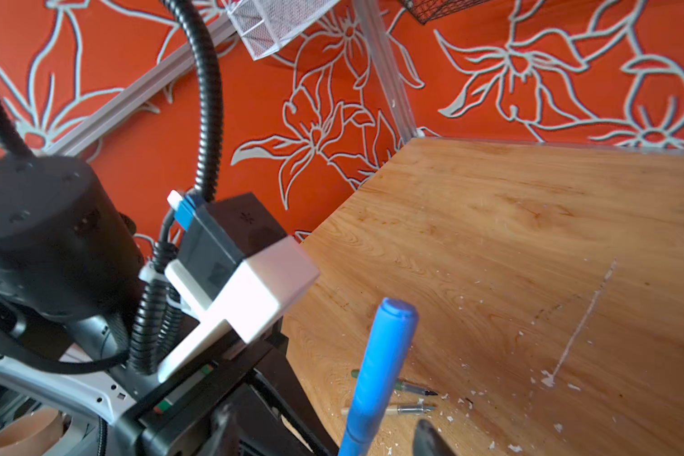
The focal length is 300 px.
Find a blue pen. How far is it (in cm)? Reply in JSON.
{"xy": [355, 442], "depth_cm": 11.5}
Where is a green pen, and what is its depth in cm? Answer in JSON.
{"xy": [412, 387], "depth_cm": 38.1}
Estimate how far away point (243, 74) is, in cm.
63.5
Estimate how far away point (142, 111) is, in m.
0.57
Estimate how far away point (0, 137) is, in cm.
13.5
